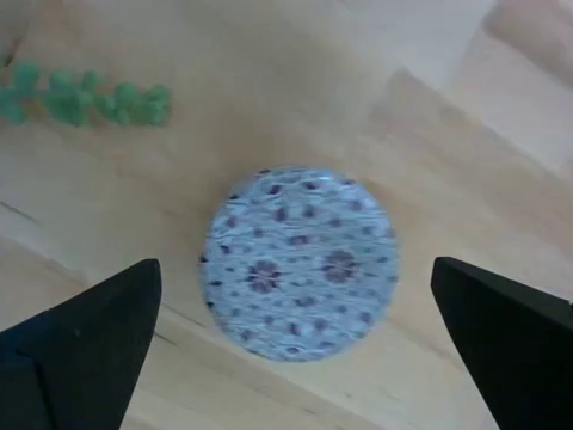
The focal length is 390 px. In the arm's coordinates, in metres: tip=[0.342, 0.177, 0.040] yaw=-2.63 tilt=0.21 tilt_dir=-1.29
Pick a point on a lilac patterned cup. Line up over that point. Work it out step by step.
Lilac patterned cup: at (300, 264)
Where the gripper would land: (304, 273)
Gap right in the image ≈ -0.002 m
Gap up in the image ≈ 0.003 m
Image right, in the arm's axes = (cos(yaw), sin(yaw)) = (cos(-2.63), sin(-2.63)) = (-0.872, -0.490)
Image up, in the arm's axes = (-sin(yaw), cos(yaw)) = (0.490, -0.872)
Move = gap right × image right + gap up × image up = -0.002 × (-0.872, -0.490) + 0.003 × (0.490, -0.872) = (0.003, -0.002) m
Goal = tip + move = (0.342, 0.177) + (0.003, -0.002) = (0.345, 0.175) m
Length of the move = √(0.003² + (-0.002)²) = 0.004 m
Lined up before the move (within 0.02 m)? 0.004 < 0.02, so yes
